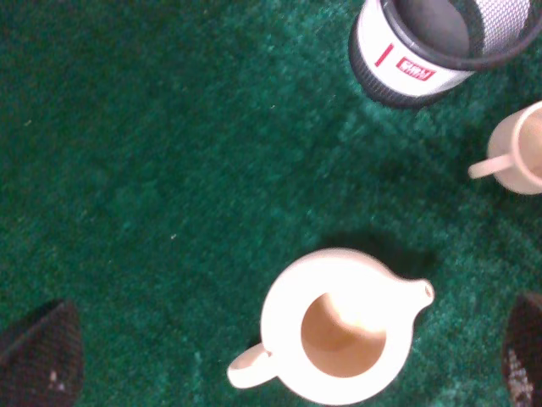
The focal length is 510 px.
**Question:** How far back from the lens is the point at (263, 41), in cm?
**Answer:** 38.2 centimeters

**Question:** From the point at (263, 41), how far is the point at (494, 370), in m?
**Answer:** 0.278 meters

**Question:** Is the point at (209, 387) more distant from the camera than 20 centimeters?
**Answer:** yes

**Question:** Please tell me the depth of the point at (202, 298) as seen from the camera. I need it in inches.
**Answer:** 13.6 inches

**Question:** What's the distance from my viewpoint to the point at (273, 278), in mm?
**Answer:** 349 millimeters

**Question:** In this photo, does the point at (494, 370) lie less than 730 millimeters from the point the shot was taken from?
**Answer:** yes

